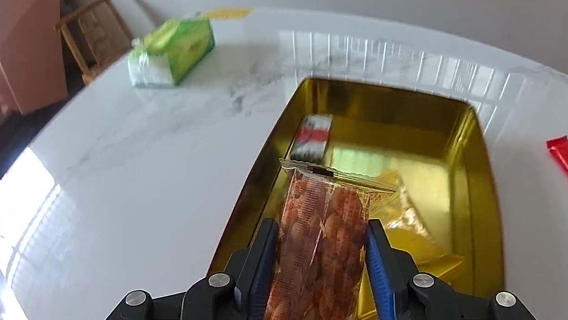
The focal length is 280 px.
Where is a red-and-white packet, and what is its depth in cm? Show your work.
Pixel: (313, 137)
Opposite edges: (296, 134), (327, 141)
Size in pixels = sqrt((327 - 296)^2 + (141 - 134)^2) = 32 px
Physical size ≈ 2.7 cm
Distance from the camera = focal length * physical size / size in pixels = 280 * 2.7 / 32 = 23.6 cm
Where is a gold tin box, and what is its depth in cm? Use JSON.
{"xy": [479, 162], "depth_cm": 21.4}
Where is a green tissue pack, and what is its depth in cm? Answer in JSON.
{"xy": [176, 54], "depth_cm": 35.6}
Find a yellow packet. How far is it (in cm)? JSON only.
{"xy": [415, 232], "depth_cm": 16.2}
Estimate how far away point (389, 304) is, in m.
0.07
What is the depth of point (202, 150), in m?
0.28
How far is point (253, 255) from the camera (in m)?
0.09
